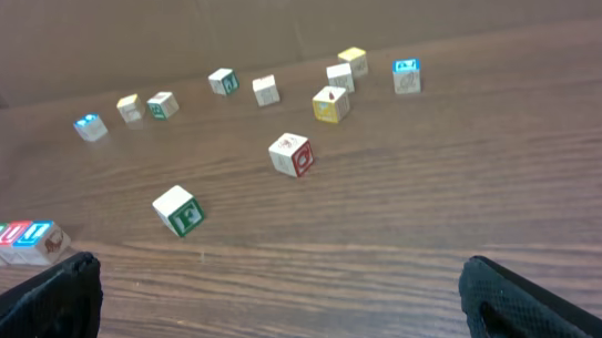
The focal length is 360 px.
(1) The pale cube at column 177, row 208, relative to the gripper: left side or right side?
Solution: left
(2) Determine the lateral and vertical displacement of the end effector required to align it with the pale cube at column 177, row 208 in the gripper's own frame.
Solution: left 4.0 inches, then down 4.6 inches
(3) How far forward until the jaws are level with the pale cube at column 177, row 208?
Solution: 7.6 inches
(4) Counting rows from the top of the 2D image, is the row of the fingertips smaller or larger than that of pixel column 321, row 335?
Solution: smaller
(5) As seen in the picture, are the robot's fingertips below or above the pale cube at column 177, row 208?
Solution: below
